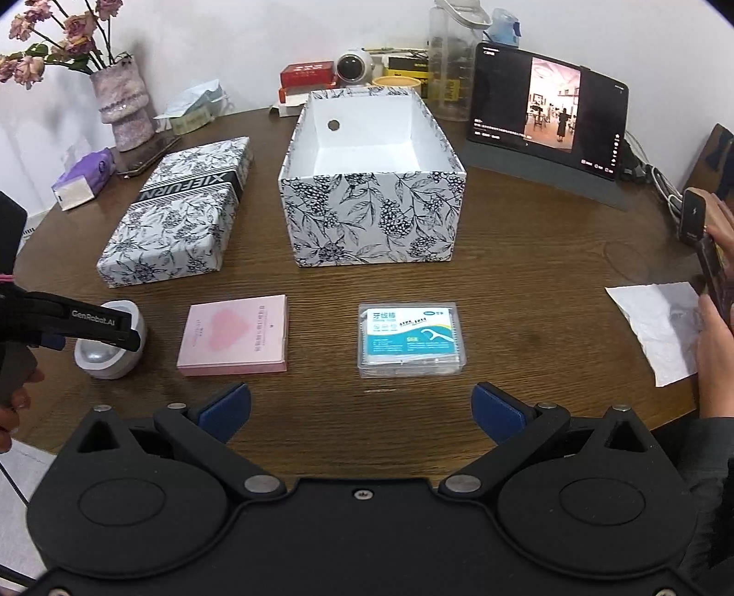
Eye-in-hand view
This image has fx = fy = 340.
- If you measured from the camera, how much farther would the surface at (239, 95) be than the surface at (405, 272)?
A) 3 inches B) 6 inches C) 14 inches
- C)
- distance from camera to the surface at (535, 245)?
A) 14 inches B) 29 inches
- A)
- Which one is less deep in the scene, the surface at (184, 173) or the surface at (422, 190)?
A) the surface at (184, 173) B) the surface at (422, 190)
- B)
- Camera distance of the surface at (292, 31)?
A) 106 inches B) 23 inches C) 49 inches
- B)
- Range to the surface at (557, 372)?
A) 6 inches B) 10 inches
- B)
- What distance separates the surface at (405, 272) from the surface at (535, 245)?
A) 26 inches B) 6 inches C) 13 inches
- B)
